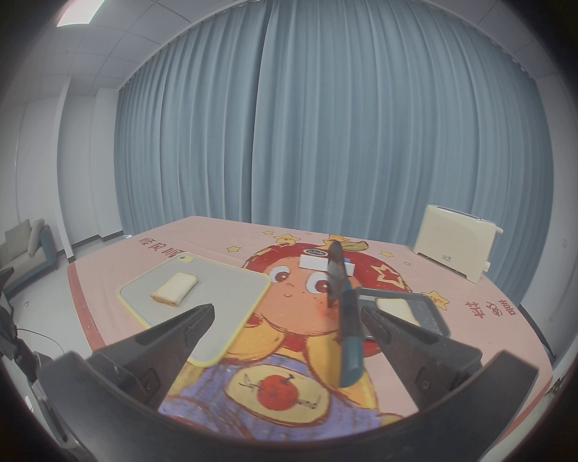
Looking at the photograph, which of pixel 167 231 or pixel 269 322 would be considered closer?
pixel 269 322

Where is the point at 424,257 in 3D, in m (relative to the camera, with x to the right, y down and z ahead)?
(0.421, 0.081, 0.387)

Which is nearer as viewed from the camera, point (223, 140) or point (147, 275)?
point (147, 275)

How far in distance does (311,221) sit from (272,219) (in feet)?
0.925

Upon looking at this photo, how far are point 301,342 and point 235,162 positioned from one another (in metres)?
1.183

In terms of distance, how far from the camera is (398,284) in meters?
0.279

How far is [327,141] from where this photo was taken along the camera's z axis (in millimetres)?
877

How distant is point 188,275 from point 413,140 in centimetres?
122.4

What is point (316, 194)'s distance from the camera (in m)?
1.001

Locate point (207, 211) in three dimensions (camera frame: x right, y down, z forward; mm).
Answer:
(-724, -177, 1302)

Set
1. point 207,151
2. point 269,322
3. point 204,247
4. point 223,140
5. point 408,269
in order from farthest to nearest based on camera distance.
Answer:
point 207,151
point 223,140
point 204,247
point 408,269
point 269,322

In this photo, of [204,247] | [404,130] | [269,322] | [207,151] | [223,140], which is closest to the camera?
[269,322]

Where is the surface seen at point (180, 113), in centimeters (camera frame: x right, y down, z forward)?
(-103.7, -113.3, 108.7)

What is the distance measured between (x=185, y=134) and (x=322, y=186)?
1336mm

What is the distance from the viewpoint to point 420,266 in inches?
13.38

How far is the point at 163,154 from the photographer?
1.281 metres

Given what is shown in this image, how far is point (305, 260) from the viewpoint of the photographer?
1.082ft

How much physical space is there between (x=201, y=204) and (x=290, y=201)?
0.860m

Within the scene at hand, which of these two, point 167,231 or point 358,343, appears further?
point 167,231

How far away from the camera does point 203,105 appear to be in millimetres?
1024

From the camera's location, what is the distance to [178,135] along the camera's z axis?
1.165m

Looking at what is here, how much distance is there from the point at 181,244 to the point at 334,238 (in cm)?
48.4

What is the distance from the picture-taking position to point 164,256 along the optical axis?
334 millimetres
